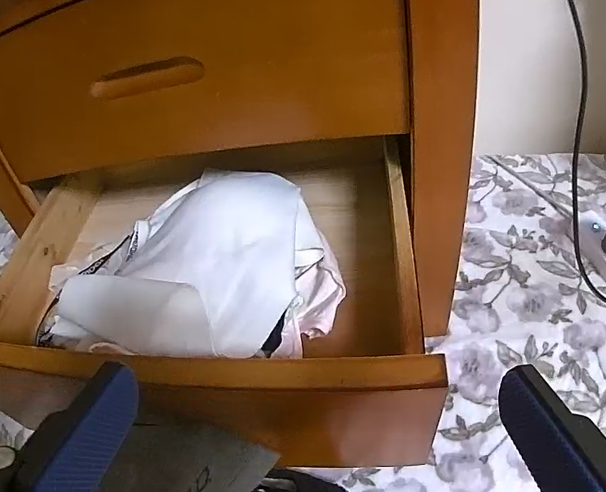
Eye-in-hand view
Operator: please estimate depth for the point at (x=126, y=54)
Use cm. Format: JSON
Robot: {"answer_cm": 28.0}
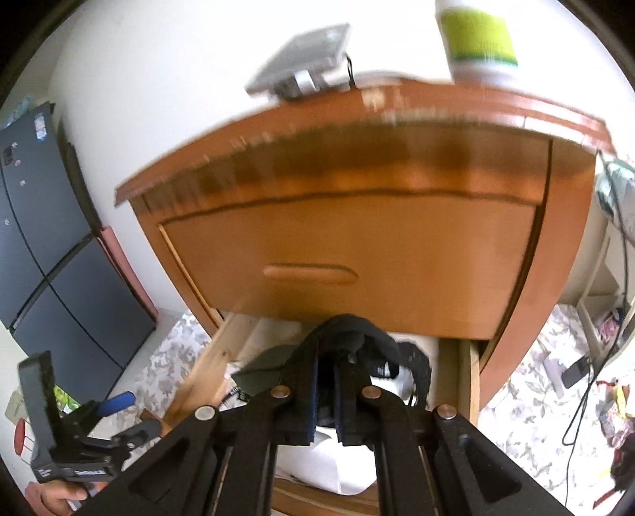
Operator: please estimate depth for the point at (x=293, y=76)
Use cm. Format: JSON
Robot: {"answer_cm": 12.2}
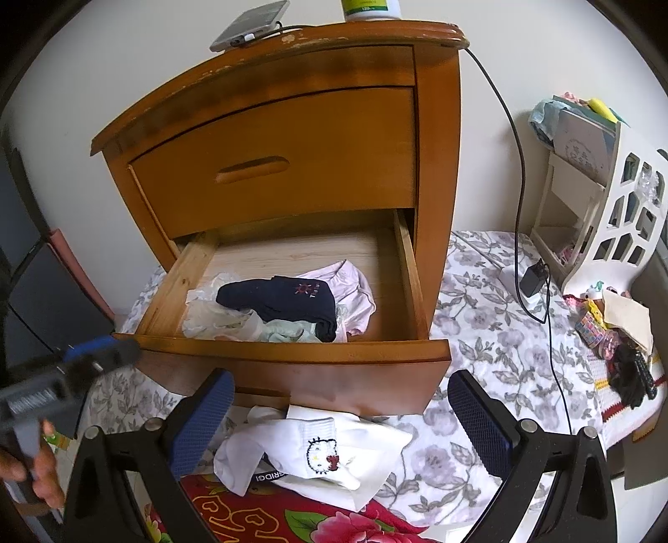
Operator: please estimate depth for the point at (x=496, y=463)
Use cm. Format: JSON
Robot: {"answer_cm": 6.3}
